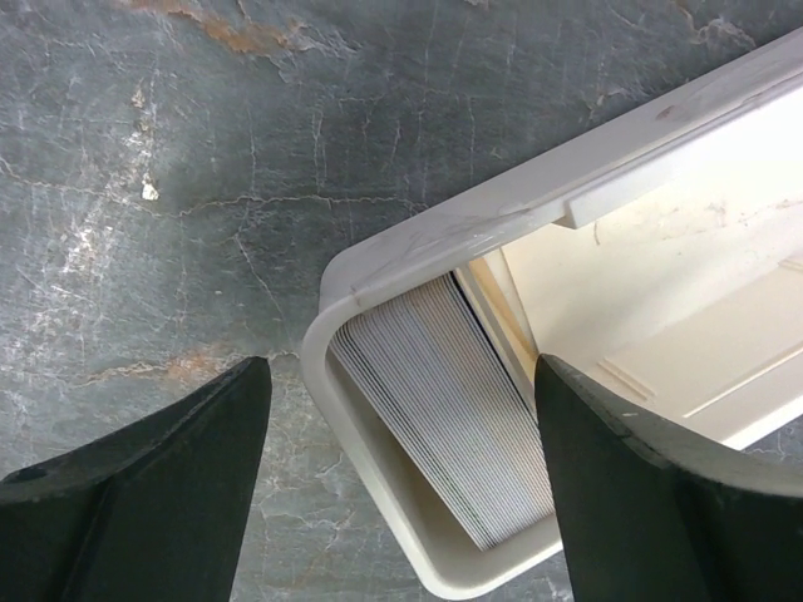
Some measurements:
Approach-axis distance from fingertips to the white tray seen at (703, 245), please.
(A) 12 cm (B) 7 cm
B
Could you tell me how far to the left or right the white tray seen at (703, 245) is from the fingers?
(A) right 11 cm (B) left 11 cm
A
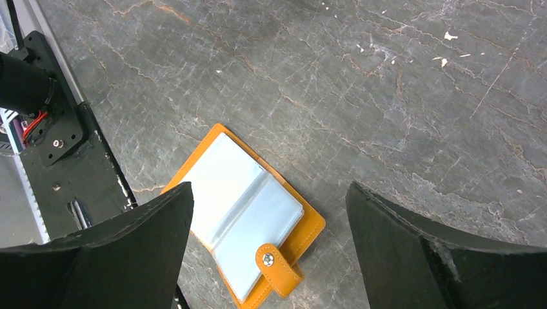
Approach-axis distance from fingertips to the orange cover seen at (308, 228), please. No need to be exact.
1 cm
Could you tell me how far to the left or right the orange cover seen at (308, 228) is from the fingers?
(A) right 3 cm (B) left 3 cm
A
